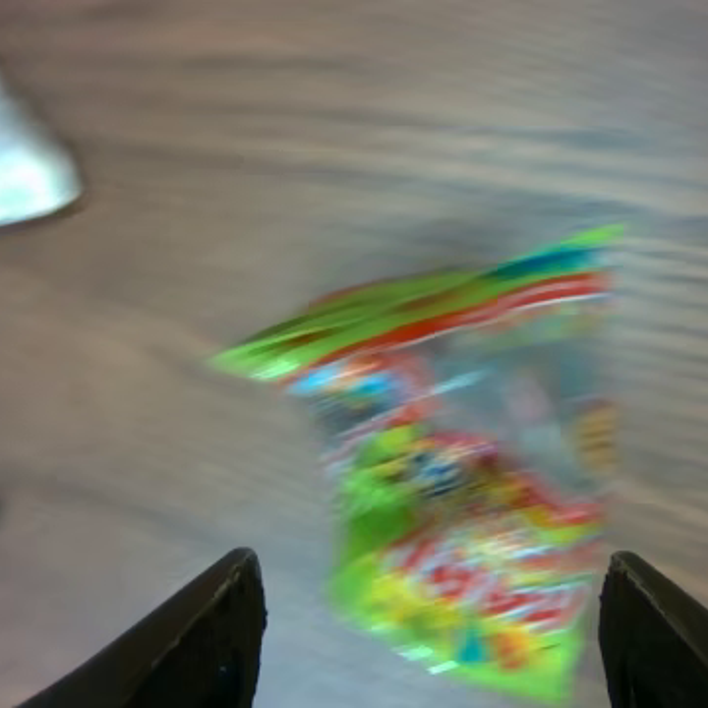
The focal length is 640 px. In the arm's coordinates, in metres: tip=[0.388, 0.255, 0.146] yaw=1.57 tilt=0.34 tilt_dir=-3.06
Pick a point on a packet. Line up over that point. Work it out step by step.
Packet: at (471, 598)
Going straight down, the gripper lands at: (442, 404)
Error right in the image: about 0.011 m
Error up in the image: about -0.068 m
Image right, in the arm's axes = (cos(yaw), sin(yaw)) = (cos(1.57), sin(1.57)) = (0.001, 1.000)
Image up, in the arm's axes = (-sin(yaw), cos(yaw)) = (-1.000, 0.001)
Move = error right * image right + error up * image up = 0.011 * (0.001, 1.000) + (-0.068) * (-1.000, 0.001) = (0.068, 0.011) m
New position = tip + move = (0.388, 0.255) + (0.068, 0.011) = (0.456, 0.266) m
Length of the move = sqrt(0.068^2 + 0.011^2) = 0.069 m
Lined up before the move (within 0.02 m)? 0.069 >= 0.02, so no
